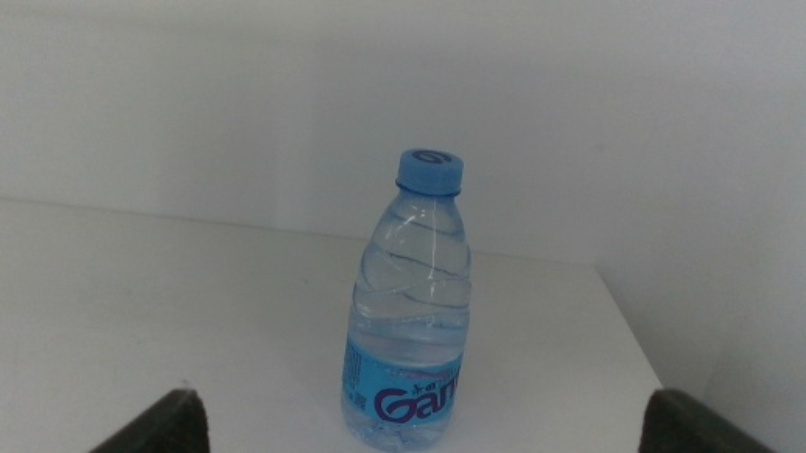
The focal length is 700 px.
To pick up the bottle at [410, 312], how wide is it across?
6.2 cm.
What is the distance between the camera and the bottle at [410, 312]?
35.3 cm.
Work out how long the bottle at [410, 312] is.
16.3 cm.
